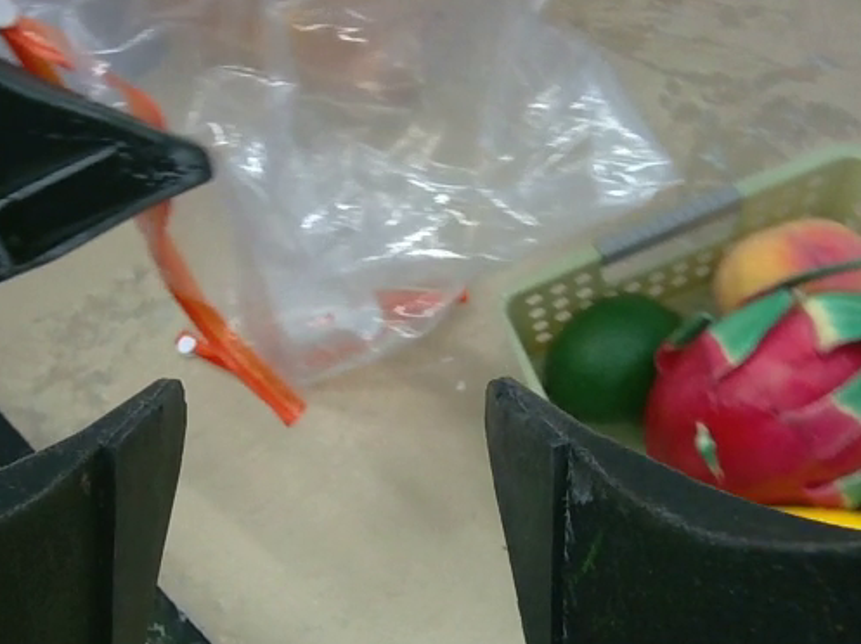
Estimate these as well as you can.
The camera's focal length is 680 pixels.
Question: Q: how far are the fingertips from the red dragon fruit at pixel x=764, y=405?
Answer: approx. 23.0 centimetres

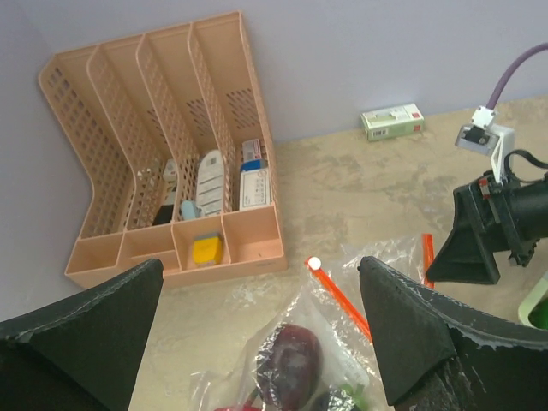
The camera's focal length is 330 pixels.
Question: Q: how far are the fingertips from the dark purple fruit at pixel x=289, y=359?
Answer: approx. 26.0 centimetres

